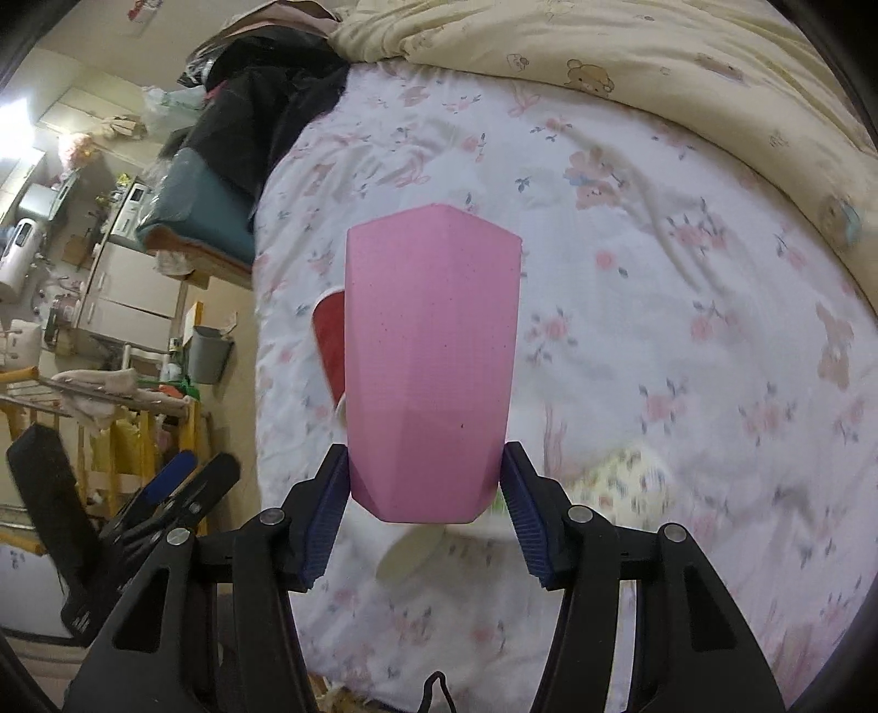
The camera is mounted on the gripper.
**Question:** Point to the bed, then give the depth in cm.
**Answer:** (686, 329), 20 centimetres

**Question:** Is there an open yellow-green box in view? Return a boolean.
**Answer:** False

